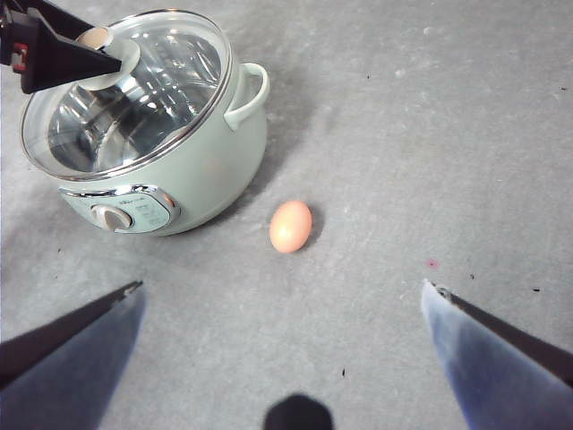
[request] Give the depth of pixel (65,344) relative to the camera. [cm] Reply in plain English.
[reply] The camera sees pixel (65,344) at a depth of 8.6 cm.
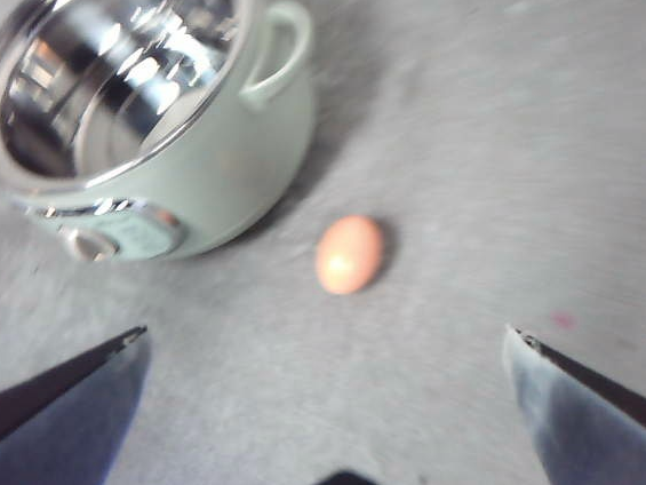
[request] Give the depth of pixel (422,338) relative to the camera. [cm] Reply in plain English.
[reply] The camera sees pixel (422,338) at a depth of 34.7 cm.
